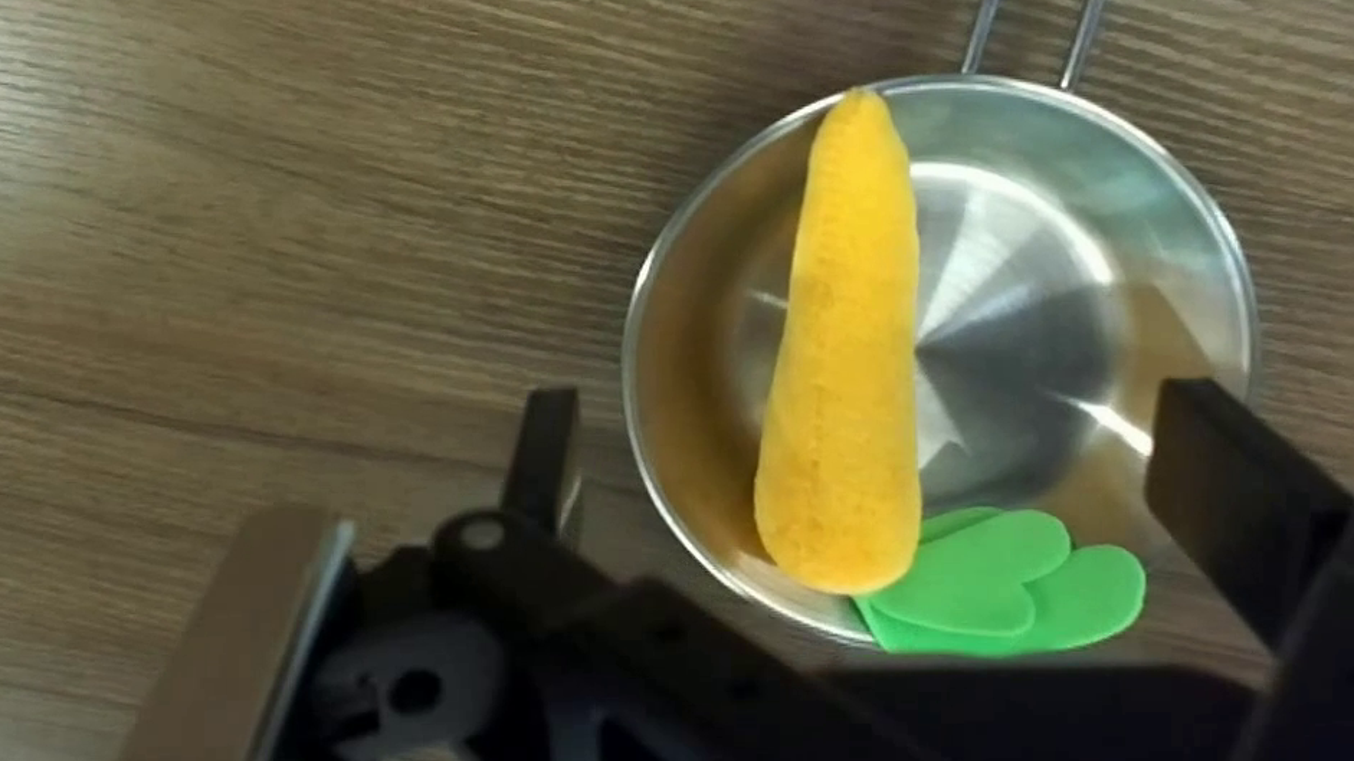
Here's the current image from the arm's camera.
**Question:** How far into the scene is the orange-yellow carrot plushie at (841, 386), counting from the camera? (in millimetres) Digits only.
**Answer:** 196

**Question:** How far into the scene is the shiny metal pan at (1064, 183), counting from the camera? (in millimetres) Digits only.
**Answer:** 238

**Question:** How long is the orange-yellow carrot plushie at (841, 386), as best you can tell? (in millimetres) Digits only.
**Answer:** 95

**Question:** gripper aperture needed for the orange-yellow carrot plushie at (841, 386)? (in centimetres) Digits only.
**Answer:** 2.5

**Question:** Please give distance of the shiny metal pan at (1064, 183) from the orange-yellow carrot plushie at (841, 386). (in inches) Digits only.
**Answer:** 3.2

